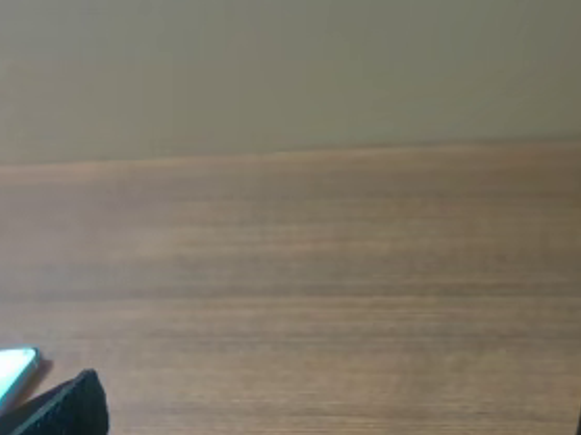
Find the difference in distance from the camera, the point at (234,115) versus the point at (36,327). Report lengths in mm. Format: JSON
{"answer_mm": 190}
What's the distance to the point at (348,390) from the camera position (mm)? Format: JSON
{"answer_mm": 359}
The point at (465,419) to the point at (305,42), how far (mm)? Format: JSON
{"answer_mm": 382}
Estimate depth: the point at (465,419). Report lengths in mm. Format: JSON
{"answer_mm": 324}
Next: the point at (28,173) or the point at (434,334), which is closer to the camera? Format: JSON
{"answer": "point at (434,334)"}
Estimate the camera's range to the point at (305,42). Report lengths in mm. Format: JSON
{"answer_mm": 602}
